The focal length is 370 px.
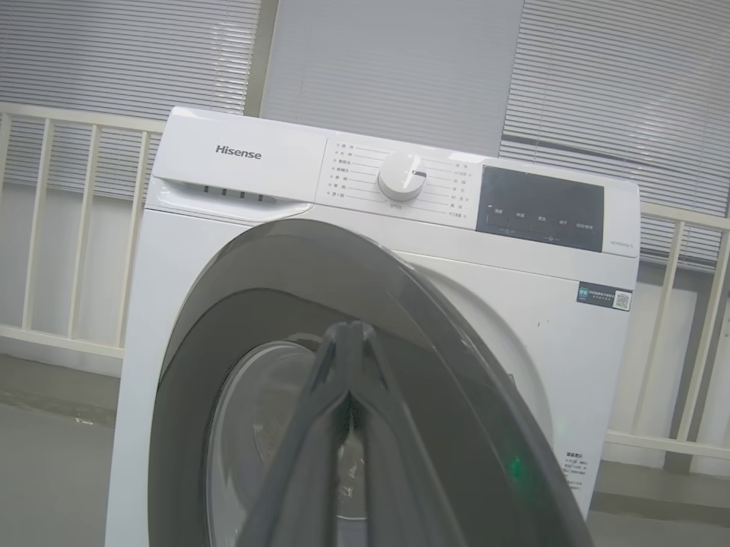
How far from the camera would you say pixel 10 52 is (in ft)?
3.68

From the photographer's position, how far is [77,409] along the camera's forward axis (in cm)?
105.0

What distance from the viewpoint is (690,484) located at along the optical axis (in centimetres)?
120.5

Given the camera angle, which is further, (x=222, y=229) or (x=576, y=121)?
(x=576, y=121)

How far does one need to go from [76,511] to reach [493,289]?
3.073 ft

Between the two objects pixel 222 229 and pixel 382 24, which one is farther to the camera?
pixel 382 24

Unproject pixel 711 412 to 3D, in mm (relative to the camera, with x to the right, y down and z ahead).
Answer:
(1113, 447, 1186)

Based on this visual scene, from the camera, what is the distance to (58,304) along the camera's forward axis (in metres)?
1.10

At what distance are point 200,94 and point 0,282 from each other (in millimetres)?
850

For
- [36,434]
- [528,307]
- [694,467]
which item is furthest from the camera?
[694,467]

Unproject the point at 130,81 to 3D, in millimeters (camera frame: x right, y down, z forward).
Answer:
(-732, -600, 1126)

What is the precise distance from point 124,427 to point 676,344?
1.46 meters

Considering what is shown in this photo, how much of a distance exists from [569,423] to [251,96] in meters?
1.16

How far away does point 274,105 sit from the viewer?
1.12 metres

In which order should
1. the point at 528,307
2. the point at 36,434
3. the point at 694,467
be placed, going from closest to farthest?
the point at 528,307
the point at 36,434
the point at 694,467

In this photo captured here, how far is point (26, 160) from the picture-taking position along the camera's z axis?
1.08 meters

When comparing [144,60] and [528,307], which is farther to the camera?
[144,60]

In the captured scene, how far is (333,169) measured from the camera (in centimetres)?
39.6

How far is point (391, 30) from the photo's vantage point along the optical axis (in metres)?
1.10

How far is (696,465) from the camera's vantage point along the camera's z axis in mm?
1266

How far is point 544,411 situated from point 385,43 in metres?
1.11

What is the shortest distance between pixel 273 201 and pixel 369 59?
917mm

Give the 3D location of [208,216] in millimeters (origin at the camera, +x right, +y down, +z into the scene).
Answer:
(-169, -62, 402)
